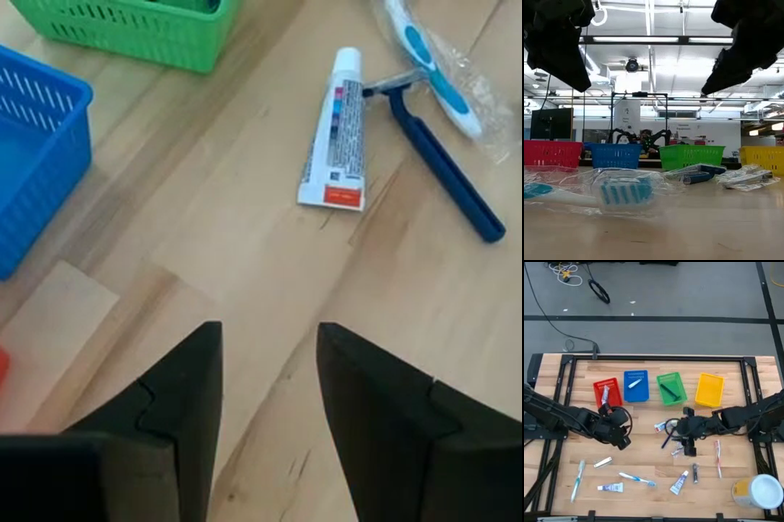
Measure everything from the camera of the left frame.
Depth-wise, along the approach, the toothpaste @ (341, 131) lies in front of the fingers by 182 millimeters.
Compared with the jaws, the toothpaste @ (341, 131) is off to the right.
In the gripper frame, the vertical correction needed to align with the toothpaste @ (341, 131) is 36 millimeters up.
